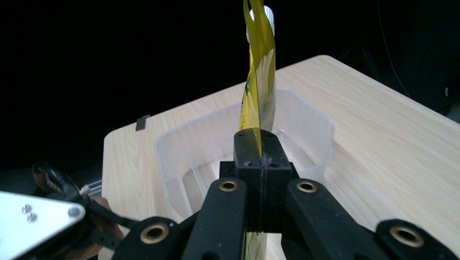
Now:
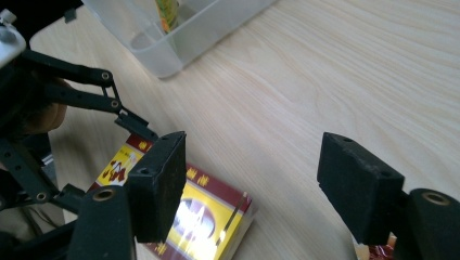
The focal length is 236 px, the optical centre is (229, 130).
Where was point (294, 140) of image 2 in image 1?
out of view
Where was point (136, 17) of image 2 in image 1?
[193, 159]
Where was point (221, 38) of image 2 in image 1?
hidden
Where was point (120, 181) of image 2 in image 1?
out of view
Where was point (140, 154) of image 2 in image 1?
out of view
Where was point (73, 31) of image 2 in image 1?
[139, 142]
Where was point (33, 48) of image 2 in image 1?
[105, 147]
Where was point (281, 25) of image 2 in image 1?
hidden
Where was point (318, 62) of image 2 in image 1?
out of view
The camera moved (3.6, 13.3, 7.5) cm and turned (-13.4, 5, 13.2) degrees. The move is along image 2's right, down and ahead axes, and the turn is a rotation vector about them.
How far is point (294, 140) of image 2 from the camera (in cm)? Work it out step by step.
Same point in image 1: out of view, so can't triangulate
Estimated depth: about 19.7 cm
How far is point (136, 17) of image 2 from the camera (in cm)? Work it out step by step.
Same point in image 1: (193, 159)
Lens distortion: small
With the camera's turn undone = (193, 159) rotated by (13.4, -5, -13.2) degrees = (173, 114)
Parallax in y = 114 - 17 = 97 px
Pixels from centre = 114 - 130 = -16 px
Depth = (focal length * move down - pixels from centre * move ahead) / parallax = (236 * 13.3 - (-16) * 7.5) / 97 = (3138.8 - (-120)) / 97 = 3258.8 / 97 = 33.6 cm
